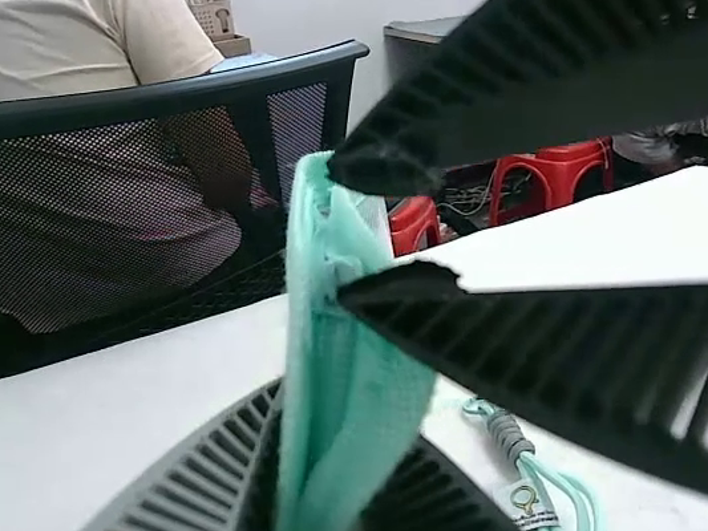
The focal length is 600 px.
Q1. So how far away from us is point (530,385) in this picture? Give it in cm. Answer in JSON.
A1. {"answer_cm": 7}

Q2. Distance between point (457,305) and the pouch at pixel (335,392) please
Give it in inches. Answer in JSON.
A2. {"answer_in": 1}

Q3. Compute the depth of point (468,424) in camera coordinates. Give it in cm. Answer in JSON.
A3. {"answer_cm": 31}

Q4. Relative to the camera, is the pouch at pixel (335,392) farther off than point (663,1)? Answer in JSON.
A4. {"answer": true}

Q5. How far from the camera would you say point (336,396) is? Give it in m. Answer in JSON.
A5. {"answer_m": 0.10}

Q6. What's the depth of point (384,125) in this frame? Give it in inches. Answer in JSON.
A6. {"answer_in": 4}

